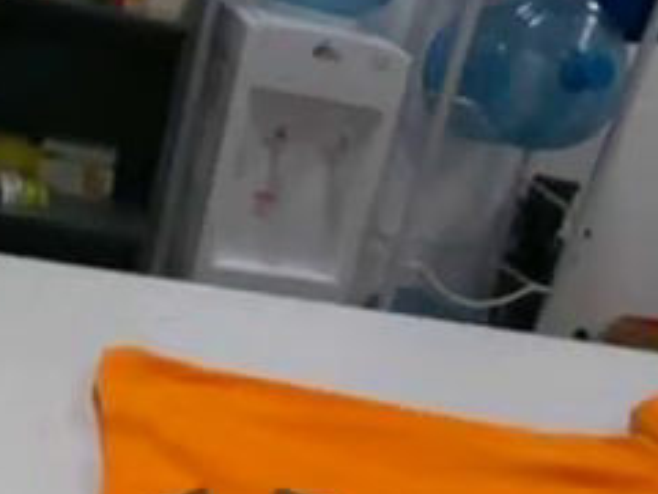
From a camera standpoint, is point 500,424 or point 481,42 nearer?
point 500,424

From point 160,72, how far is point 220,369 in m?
1.375

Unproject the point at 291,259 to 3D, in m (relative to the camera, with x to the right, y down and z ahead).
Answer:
(-0.071, 0.024, 1.652)

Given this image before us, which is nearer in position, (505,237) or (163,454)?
(163,454)

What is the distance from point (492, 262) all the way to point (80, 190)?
0.945 meters

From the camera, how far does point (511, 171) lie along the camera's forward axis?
6.817 feet

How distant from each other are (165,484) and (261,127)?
118.8 centimetres

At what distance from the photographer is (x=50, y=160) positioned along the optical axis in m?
1.689

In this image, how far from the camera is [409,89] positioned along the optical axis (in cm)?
191.7

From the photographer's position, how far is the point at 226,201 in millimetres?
1564

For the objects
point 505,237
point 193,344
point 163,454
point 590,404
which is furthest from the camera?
point 505,237

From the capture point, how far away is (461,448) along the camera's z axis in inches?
18.62

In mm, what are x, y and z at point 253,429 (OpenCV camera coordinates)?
(-38, 90, 443)

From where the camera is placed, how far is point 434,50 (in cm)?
177.9

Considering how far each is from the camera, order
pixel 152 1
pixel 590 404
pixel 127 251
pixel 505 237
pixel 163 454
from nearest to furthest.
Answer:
pixel 163 454, pixel 590 404, pixel 152 1, pixel 127 251, pixel 505 237

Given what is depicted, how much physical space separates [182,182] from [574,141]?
70.4cm

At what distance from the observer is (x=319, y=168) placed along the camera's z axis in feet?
5.233

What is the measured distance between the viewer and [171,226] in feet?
5.811

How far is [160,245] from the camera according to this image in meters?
1.801

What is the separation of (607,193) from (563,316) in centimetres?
30.9

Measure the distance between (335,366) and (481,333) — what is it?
15.3cm

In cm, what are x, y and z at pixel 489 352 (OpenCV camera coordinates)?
(10.6, 7.2, 62.7)

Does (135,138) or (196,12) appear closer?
(196,12)
